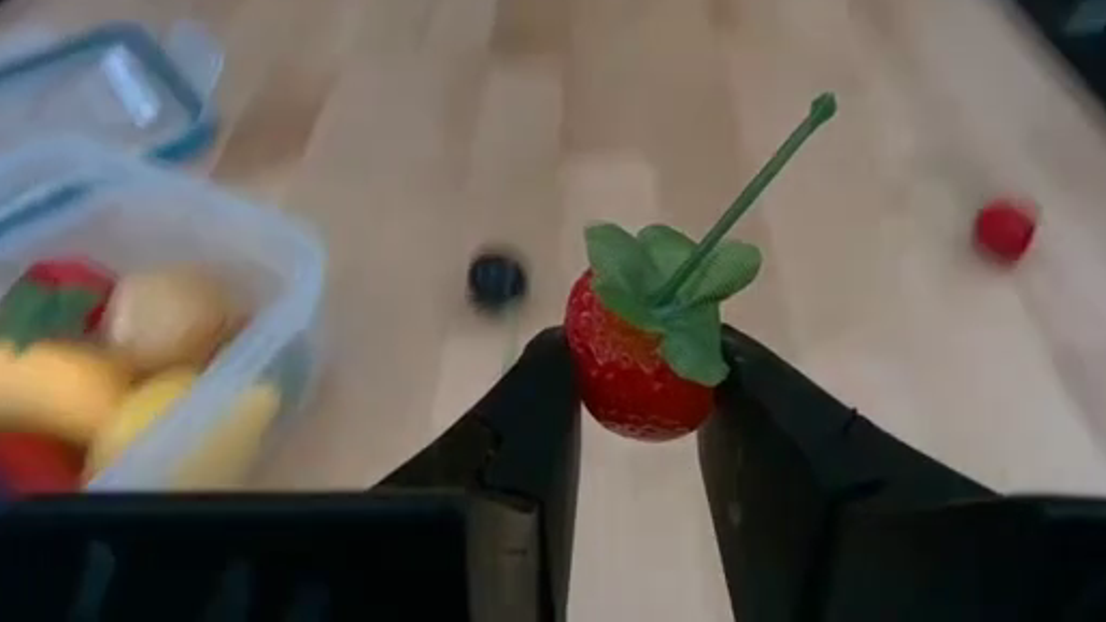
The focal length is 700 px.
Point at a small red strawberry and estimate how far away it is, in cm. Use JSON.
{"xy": [653, 287], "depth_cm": 9.3}
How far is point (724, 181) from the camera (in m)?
0.34
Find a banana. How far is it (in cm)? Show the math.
Location: (46, 388)
Opposite edges: (2, 427), (9, 345)
Span in pixels = sqrt((9 - 2)^2 + (427 - 345)^2) = 82 px
Physical span: about 2.8 cm
Depth = focal length * physical span / span in pixels = 700 * 2.8 / 82 = 23.9 cm
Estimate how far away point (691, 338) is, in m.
0.09
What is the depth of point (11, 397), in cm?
23.6
